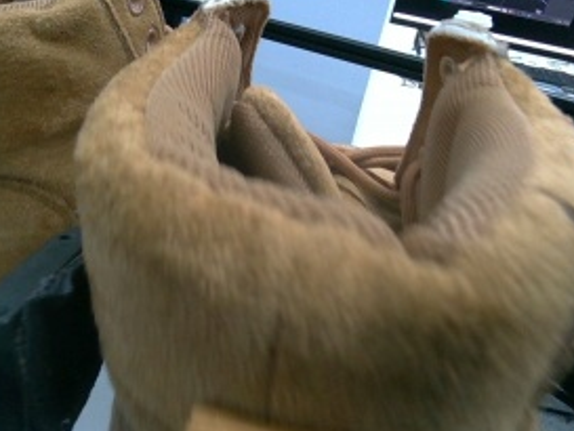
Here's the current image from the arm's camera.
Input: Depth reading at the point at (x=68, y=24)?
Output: 13 centimetres
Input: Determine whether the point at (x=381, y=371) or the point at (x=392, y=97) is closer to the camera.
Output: the point at (x=381, y=371)
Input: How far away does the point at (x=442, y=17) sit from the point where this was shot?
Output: 137 centimetres
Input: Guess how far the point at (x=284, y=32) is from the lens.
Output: 99 centimetres
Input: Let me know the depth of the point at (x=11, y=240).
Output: 14 centimetres
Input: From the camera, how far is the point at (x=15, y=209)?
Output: 14 centimetres
